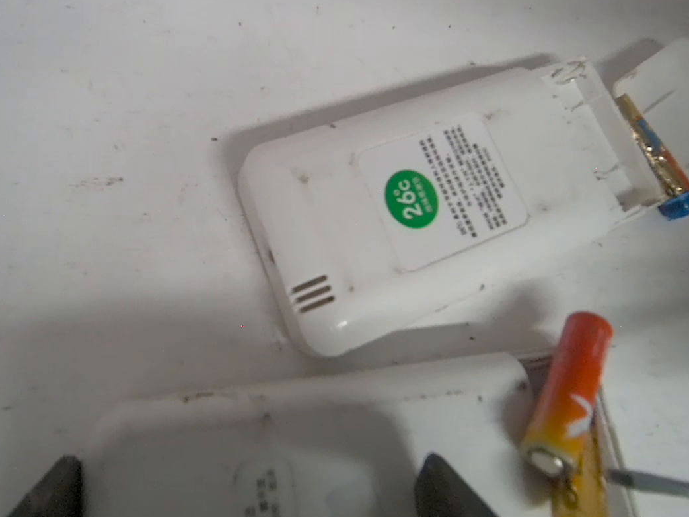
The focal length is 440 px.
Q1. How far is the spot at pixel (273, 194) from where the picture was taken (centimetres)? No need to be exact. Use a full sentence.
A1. Seen from the camera, the spot at pixel (273, 194) lies at a depth of 11 cm.

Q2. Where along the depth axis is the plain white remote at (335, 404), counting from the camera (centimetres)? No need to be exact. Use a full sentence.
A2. The distance from the camera to the plain white remote at (335, 404) is 11 cm.

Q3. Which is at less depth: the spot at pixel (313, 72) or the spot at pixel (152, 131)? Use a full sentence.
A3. Of the spot at pixel (313, 72) and the spot at pixel (152, 131), nearest the camera position is the spot at pixel (152, 131).

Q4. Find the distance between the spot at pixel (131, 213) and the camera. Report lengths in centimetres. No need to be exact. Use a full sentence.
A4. The spot at pixel (131, 213) has a depth from the camera of 11 cm.

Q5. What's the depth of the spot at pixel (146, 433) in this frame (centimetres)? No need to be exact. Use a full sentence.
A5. In camera coordinates, the spot at pixel (146, 433) has a depth of 9 cm.

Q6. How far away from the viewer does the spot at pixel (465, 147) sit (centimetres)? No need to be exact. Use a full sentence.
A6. The z-distance from the camera to the spot at pixel (465, 147) is 13 cm.

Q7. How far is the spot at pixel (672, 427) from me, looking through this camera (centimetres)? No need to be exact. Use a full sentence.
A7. Looking through the camera, the spot at pixel (672, 427) is about 16 cm away.

